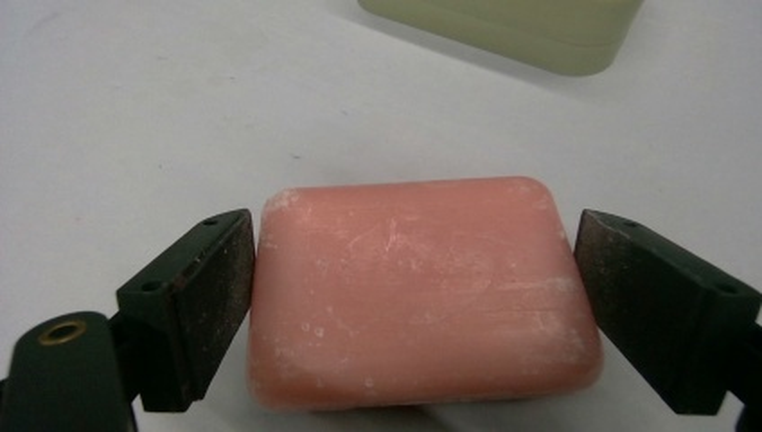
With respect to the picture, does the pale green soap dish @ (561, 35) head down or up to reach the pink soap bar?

down

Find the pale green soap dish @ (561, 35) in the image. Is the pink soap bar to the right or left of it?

left

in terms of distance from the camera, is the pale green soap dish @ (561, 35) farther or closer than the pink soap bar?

farther

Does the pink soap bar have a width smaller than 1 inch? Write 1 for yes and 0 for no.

0

